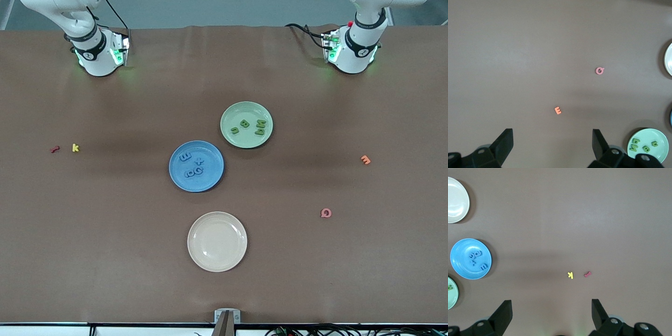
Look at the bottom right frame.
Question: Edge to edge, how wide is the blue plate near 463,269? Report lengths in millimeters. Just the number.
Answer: 199

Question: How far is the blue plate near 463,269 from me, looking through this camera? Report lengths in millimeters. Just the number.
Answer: 657

